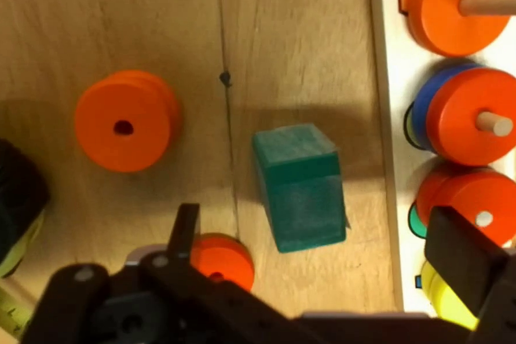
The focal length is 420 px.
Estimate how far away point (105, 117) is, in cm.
15.9
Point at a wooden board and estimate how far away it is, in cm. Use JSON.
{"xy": [407, 62], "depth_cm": 17.1}
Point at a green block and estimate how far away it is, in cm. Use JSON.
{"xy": [296, 161], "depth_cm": 15.2}
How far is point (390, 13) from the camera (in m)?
0.165
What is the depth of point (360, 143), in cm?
19.4
